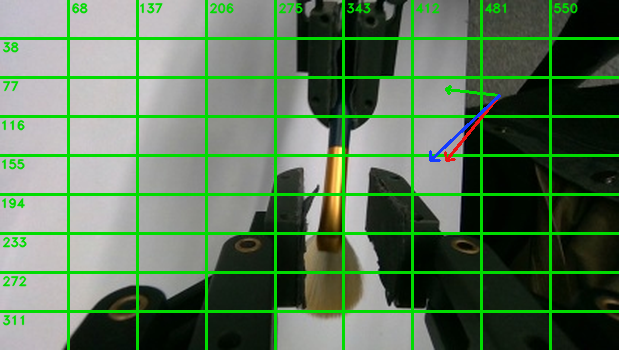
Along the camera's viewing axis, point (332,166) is 0.113 meters out.
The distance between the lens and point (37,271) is 0.202 meters.
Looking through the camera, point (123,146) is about 0.223 meters away.
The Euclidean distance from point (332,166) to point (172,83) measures 0.177 meters.
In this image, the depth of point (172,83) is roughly 0.235 meters.
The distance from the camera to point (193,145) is 0.223 meters.
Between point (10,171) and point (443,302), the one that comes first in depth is point (443,302).
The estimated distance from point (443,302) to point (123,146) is 0.227 meters.
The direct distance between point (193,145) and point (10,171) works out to 0.127 meters.
